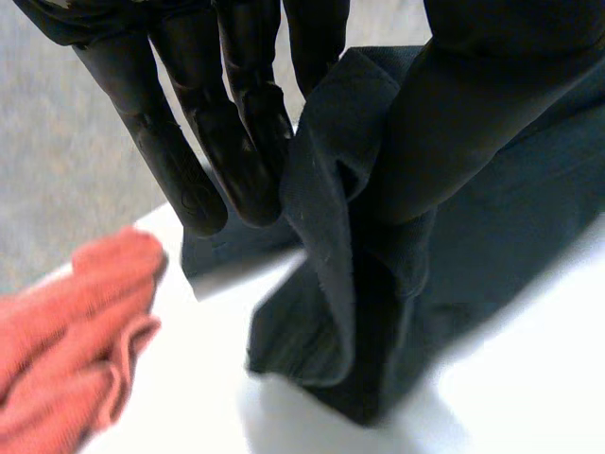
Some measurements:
The depth of point (29,49) is 54.9 centimeters.
Looking at point (47,417) and point (12,239), the camera sits closer to point (47,417).
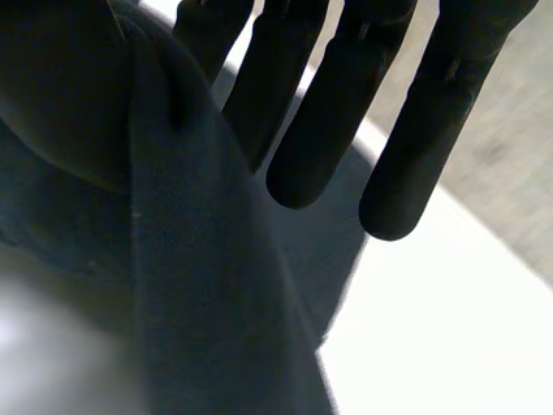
The depth of point (432,333) is 34.2 centimeters.
Looking at point (538,13) and point (402,298), the camera sits closer to point (402,298).
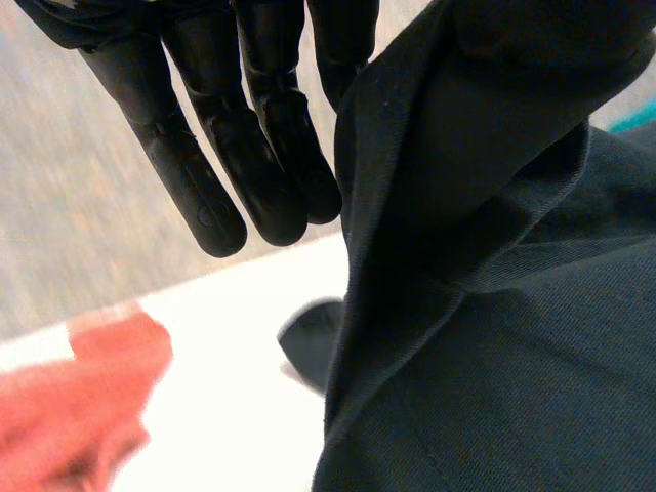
The depth of point (93,241) is 64.9 centimeters.
Looking at point (55,374) and point (22,62), the camera sits closer to point (55,374).
